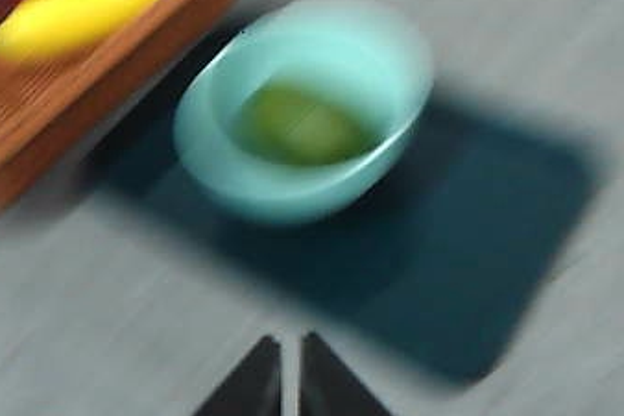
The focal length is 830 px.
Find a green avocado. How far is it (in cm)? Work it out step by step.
Position in the image: (290, 126)
Edge pixels: (290, 163), (322, 98)
Apparent size = √((322 − 290)² + (163 − 98)²) = 72 px
Real size ≈ 3.8 cm
Distance from the camera = focal length × real size ÷ apparent size = 830 × 3.8 ÷ 72 = 43.8 cm
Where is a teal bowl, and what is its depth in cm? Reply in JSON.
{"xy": [355, 52], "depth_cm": 46.9}
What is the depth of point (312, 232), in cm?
44.9
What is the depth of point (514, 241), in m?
0.426
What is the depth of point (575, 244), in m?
0.425
